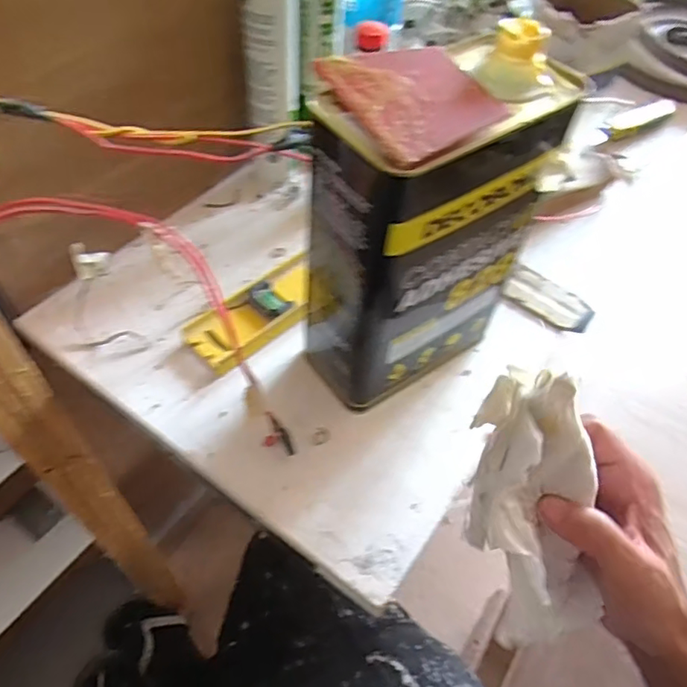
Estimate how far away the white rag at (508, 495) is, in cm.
31.7
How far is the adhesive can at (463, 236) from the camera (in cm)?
42.5
